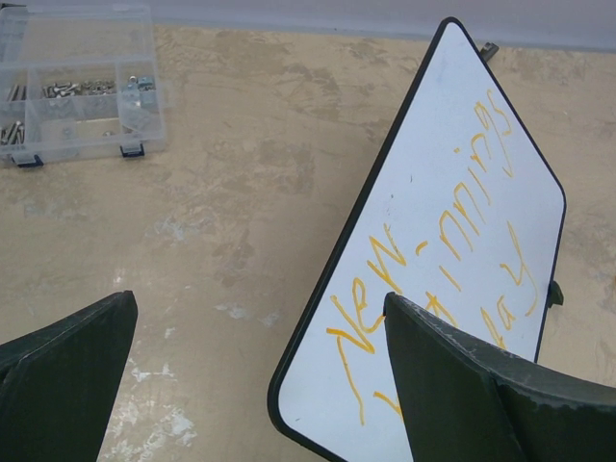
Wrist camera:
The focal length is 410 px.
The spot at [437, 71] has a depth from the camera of 39.4 cm.
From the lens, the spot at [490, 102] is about 45.3 cm away.
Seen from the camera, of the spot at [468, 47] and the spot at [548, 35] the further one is the spot at [548, 35].
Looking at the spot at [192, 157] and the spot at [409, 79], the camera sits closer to the spot at [192, 157].
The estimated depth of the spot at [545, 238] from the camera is 50.1 cm.
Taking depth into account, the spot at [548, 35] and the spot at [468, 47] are 43.7 cm apart.
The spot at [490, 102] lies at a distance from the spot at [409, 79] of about 22.4 cm.
